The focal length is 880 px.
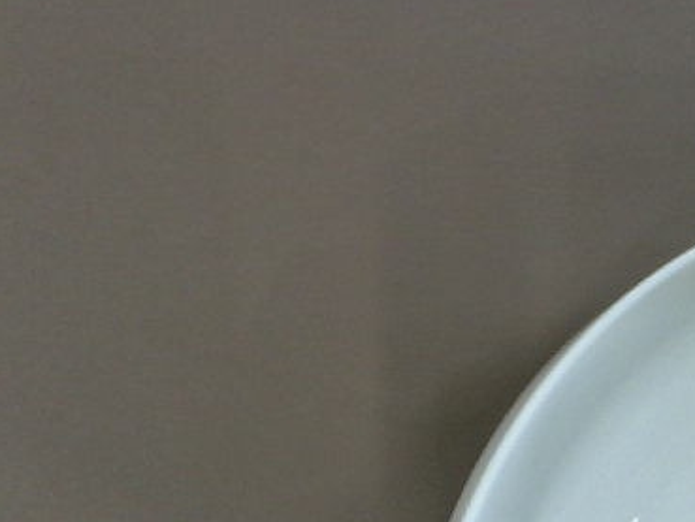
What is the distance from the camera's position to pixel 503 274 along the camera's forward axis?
0.576 ft

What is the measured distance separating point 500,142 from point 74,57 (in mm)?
83

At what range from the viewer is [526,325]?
0.581ft

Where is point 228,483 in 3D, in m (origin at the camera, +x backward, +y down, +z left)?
(-0.171, 0.043, 0.023)

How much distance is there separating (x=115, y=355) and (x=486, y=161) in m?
0.08

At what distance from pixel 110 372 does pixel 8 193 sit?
0.04 metres

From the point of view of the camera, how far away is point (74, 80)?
0.533ft

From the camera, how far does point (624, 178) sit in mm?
178

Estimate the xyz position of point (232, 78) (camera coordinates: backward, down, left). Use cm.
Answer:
(-16.6, -3.5, 2.2)

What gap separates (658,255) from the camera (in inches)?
7.09

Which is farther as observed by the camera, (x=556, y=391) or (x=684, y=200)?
(x=684, y=200)

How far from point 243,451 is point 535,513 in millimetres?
57

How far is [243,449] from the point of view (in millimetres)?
171

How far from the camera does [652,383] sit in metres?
0.17

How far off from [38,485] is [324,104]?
9.1 centimetres

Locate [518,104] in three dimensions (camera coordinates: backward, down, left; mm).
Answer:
(-174, -31, -34)

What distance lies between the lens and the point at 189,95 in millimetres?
165

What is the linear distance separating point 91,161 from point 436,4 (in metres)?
0.07

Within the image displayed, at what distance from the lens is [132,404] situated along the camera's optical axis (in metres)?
0.17
